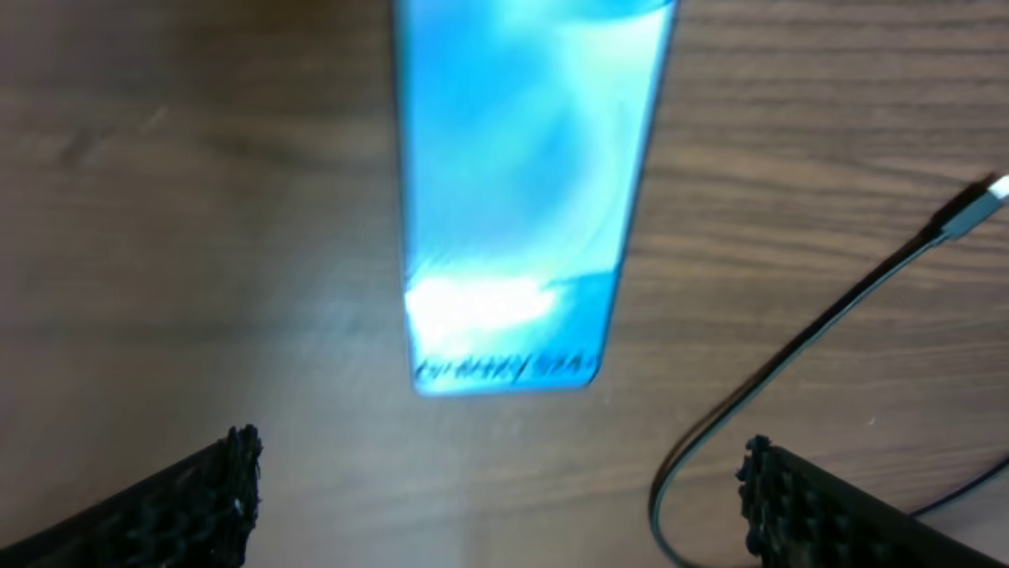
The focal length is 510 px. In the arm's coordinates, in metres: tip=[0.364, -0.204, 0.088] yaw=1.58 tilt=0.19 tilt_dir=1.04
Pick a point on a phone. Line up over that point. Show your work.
Phone: at (527, 73)
Going straight down, the gripper lands at: (460, 248)
Offset right in the image: about 0.021 m
Offset up in the image: about 0.055 m
Image right, in the arm's axes = (cos(yaw), sin(yaw)) = (cos(1.58), sin(1.58)) = (-0.009, 1.000)
Image up, in the arm's axes = (-sin(yaw), cos(yaw)) = (-1.000, -0.009)
Move = offset right * image right + offset up * image up = 0.021 * (-0.009, 1.000) + 0.055 * (-1.000, -0.009) = (-0.055, 0.021) m
Target = tip + move = (0.364, -0.204) + (-0.055, 0.021) = (0.309, -0.183) m
Length of the move = sqrt((-0.055)^2 + 0.021^2) = 0.059 m
Lined up before moving (within 0.02 m)? 0.059 >= 0.02, so no
